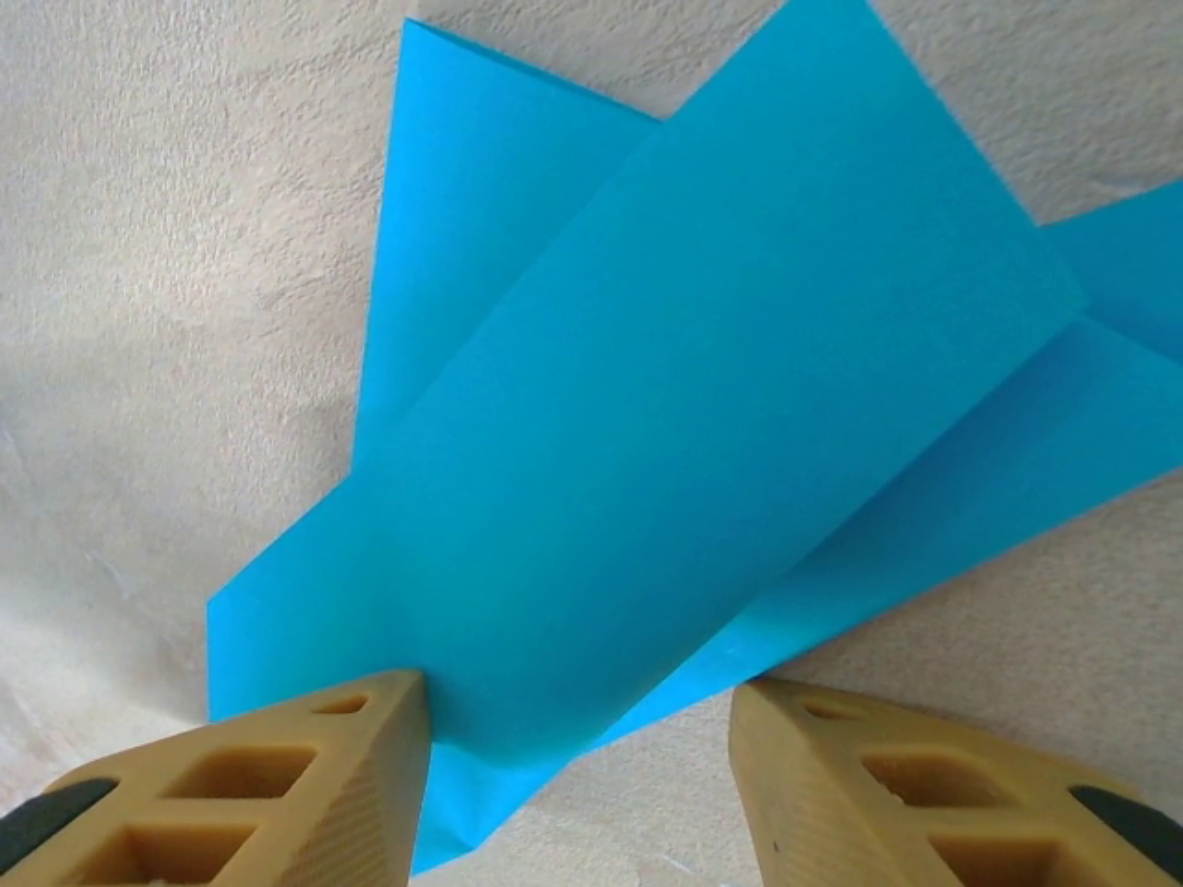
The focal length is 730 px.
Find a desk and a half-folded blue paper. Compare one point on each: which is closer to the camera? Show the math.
Desk: at (150, 278), depth ≈ 10.6 cm
Half-folded blue paper: at (684, 425), depth ≈ 6.0 cm
Compare the depths: 6.0 < 10.6
Closer: half-folded blue paper
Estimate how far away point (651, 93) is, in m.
0.06
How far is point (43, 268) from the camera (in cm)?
11.7
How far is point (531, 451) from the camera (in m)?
0.07
